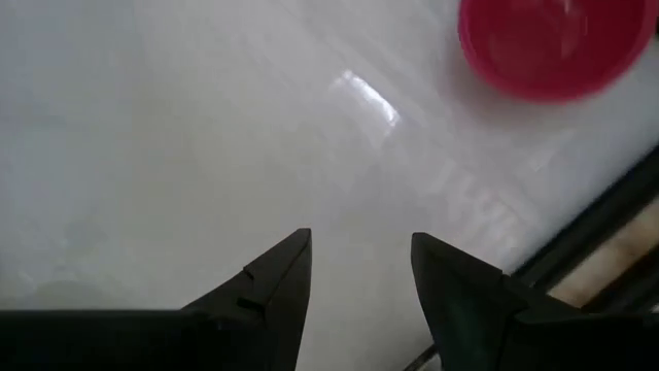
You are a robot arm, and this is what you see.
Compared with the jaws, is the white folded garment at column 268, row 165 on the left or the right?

I can't see the white folded garment here.

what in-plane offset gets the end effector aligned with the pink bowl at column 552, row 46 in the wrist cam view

Right: 15cm / up: 7cm

